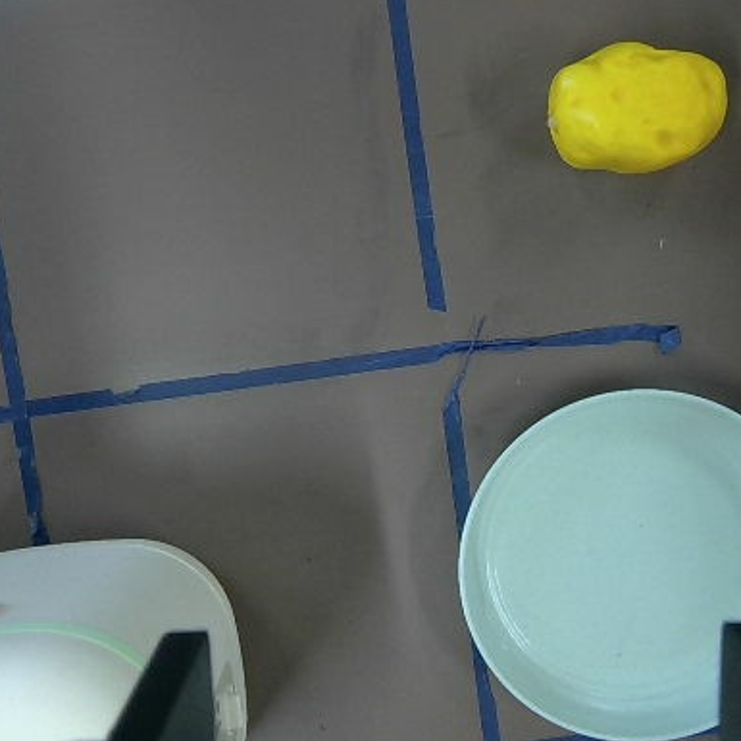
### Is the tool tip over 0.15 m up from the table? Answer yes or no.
yes

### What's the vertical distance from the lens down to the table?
0.498 m

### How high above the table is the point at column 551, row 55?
0.000 m

